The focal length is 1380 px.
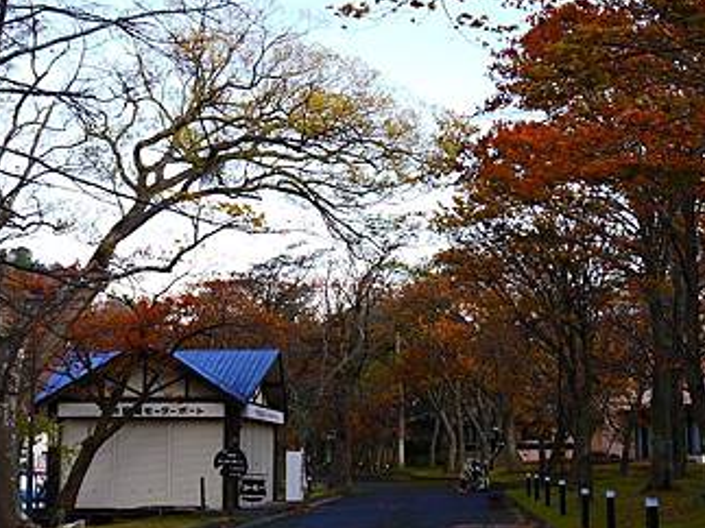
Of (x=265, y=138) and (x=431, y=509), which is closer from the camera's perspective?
(x=265, y=138)

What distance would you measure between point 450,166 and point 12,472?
345 inches

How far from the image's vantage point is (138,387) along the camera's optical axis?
125 feet

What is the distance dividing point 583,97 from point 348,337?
39962mm

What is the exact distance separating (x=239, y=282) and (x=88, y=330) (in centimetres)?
1745

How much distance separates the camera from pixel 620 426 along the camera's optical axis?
203 feet

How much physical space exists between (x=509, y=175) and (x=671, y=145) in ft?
15.7

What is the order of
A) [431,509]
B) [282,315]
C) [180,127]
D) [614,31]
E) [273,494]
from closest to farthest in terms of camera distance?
[614,31]
[180,127]
[431,509]
[273,494]
[282,315]

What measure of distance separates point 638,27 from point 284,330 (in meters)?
38.0

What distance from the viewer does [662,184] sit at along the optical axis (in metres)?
18.5

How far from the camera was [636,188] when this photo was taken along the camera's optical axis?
21027 millimetres

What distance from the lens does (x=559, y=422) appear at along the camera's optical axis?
3847cm

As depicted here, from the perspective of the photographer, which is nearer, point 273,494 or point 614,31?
point 614,31

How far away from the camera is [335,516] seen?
34.3 m

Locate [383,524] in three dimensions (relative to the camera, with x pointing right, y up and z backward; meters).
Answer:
(0.64, -5.43, -29.01)

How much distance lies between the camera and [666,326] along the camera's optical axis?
3039 centimetres

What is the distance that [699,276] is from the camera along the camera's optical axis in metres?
28.2

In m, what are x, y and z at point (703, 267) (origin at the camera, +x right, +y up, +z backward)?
(7.49, -0.07, -29.41)

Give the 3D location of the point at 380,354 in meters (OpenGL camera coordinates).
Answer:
(1.31, -4.18, -63.98)

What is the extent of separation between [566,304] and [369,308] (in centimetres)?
2600

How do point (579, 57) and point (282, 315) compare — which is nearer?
point (579, 57)

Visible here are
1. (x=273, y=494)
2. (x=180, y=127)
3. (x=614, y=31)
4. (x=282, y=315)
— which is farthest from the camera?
(x=282, y=315)

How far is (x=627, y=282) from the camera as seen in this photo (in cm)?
2998
